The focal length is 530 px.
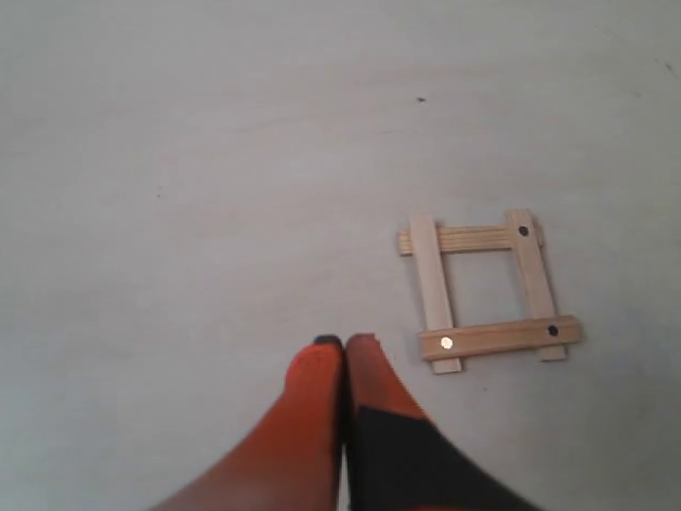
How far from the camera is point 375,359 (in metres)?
0.103

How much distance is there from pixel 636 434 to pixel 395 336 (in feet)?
0.544

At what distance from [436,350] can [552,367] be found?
84 millimetres

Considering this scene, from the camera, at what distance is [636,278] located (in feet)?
1.322

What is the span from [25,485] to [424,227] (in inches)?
11.22

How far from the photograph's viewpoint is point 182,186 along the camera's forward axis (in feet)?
1.253

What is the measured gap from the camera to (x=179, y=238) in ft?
1.197

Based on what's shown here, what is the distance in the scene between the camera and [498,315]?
375mm

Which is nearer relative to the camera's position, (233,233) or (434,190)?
(233,233)

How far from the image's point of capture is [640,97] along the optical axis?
0.489 meters

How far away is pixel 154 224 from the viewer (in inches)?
14.43

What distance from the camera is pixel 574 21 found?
52.4 centimetres

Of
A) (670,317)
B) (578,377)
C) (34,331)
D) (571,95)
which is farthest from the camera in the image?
(571,95)

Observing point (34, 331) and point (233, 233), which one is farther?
point (233, 233)

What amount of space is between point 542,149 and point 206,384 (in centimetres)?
32.4

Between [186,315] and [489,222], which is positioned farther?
[489,222]

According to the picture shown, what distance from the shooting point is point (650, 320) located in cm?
38.9

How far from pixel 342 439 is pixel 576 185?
392 millimetres

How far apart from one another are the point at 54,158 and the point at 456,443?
0.330 meters

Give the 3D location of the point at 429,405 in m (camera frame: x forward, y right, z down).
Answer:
(0.342, 0.056, 0.094)

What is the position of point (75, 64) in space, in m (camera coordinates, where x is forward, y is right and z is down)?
(0.412, -0.206, -0.149)

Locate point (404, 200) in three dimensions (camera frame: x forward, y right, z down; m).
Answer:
(0.405, 0.049, -0.042)

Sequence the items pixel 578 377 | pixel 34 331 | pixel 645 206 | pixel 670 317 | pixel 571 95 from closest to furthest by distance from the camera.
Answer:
pixel 34 331, pixel 578 377, pixel 670 317, pixel 645 206, pixel 571 95
